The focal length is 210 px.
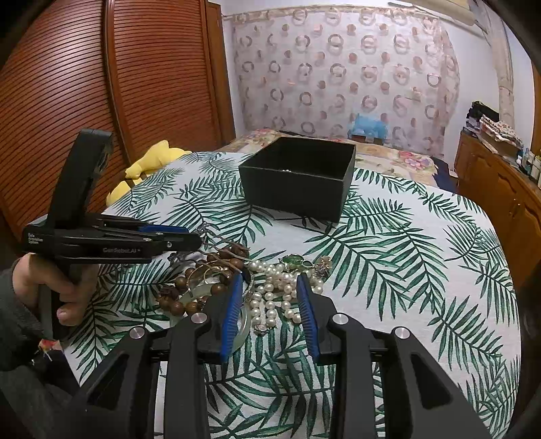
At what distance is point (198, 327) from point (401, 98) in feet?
7.117

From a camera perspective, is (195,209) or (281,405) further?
(195,209)

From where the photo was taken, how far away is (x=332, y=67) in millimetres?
1467

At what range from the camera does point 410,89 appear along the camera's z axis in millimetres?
1245

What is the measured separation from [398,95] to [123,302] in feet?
7.248

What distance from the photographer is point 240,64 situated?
175.3 cm

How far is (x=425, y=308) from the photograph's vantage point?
137 mm

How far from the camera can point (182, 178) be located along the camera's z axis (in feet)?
1.238

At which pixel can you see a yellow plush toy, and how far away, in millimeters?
(149, 165), 651 millimeters

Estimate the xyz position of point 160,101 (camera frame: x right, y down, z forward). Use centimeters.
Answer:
(-57.8, -67.2, 84.6)

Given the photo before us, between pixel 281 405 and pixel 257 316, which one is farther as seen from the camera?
pixel 257 316

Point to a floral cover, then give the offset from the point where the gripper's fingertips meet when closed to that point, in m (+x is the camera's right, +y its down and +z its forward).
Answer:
(389, 155), offset (0.752, -0.492, 0.970)

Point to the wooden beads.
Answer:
[192,307]

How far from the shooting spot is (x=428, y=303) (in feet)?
0.458

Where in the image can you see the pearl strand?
[270, 305]

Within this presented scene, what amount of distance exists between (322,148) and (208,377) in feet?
1.060

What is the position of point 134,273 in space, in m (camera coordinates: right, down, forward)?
(-0.157, 0.053, 0.202)

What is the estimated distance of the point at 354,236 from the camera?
0.707ft

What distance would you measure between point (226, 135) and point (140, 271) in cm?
145.7

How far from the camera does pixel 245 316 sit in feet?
0.512

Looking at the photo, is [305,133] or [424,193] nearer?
[424,193]

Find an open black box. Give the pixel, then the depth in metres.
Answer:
(297, 177), 0.218 metres
